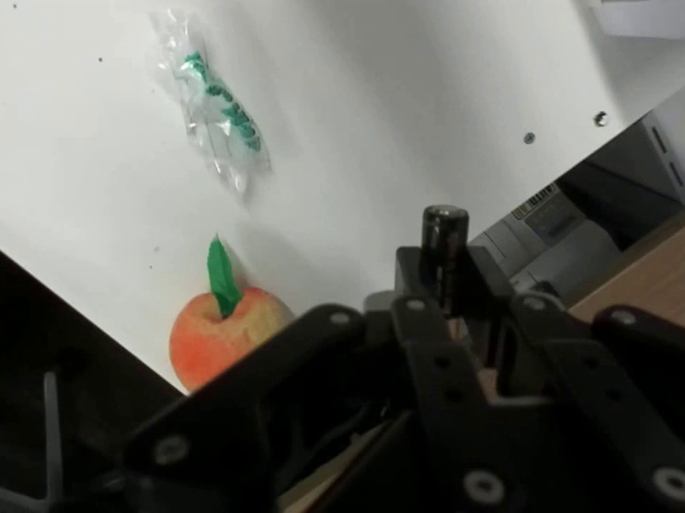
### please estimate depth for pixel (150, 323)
Approximately 36.6 cm.

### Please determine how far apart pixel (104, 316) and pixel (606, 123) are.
Around 36.2 cm, point to point.

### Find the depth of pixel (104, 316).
Pixel (104, 316) sits about 35.8 cm away.

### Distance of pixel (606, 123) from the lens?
Close to 34.9 cm.

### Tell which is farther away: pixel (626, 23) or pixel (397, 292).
Pixel (626, 23) sits farther back.

